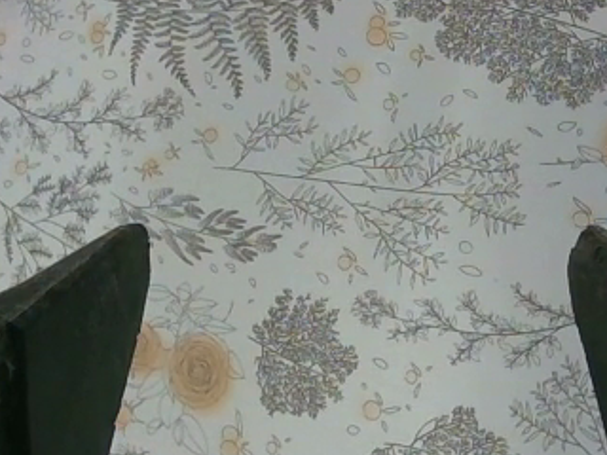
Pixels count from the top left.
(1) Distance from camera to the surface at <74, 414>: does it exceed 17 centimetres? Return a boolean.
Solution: false
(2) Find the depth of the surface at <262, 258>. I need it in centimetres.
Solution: 39.9 centimetres
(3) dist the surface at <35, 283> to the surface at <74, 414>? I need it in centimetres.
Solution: 2.1 centimetres
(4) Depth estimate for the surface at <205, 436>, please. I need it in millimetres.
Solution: 404 millimetres
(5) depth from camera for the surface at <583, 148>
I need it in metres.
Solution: 0.333 metres
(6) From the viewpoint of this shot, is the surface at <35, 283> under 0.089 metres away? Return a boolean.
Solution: false
